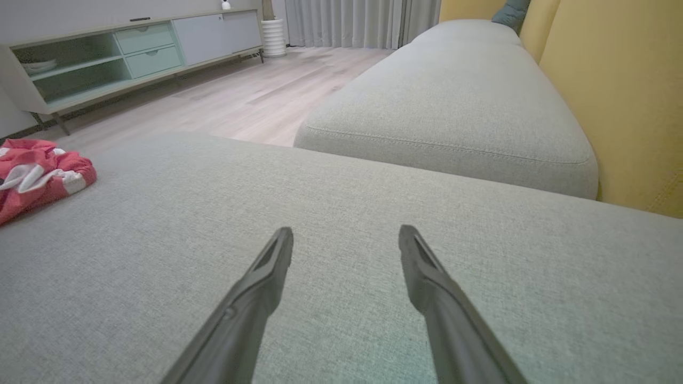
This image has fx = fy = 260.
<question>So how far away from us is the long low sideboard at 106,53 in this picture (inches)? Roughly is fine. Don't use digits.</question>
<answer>sixty-six inches</answer>
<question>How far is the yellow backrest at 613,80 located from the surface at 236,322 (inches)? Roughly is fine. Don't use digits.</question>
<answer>twenty-eight inches</answer>
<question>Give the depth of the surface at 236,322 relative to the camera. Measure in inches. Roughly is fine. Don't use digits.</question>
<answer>three inches</answer>
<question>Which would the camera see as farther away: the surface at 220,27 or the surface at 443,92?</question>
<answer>the surface at 220,27</answer>
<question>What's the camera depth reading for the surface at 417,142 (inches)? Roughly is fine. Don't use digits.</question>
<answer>eighteen inches</answer>
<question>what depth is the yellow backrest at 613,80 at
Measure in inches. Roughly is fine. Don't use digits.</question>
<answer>eighteen inches</answer>
